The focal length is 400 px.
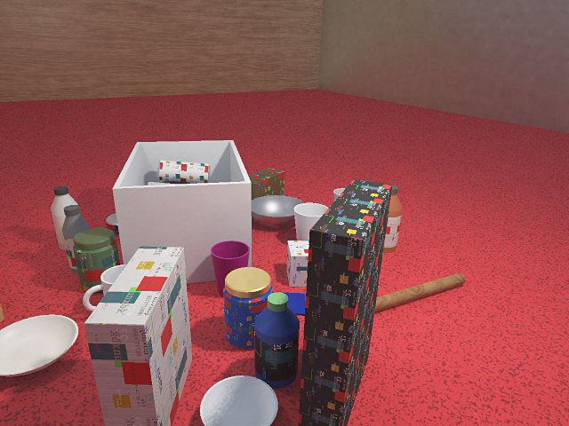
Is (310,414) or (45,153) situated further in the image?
(45,153)

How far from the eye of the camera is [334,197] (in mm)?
1144

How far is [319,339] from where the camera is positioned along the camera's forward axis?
0.45 metres

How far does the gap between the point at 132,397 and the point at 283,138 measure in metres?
1.85

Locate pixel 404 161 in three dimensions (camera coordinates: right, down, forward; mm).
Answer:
(547, -236, 1821)

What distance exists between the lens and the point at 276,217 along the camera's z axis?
1.05 metres

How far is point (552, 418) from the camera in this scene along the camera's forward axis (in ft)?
1.86

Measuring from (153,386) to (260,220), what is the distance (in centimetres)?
65.2

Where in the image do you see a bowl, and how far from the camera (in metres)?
(275, 209), 1.196 metres

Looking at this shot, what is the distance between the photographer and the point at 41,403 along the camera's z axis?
1.859 feet

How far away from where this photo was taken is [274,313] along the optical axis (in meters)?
0.57

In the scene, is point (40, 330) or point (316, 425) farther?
point (40, 330)

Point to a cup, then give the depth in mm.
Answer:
(228, 264), 767 mm

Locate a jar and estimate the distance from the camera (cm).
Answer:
(244, 303), 63.6 cm

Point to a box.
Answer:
(142,340)

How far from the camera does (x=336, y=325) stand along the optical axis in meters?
0.44

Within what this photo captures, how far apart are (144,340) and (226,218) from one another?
0.41m

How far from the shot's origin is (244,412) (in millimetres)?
558

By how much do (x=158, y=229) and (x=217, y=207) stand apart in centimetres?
12.4

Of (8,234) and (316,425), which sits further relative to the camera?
(8,234)

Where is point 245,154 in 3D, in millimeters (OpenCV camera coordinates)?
(-178, -268, 1843)
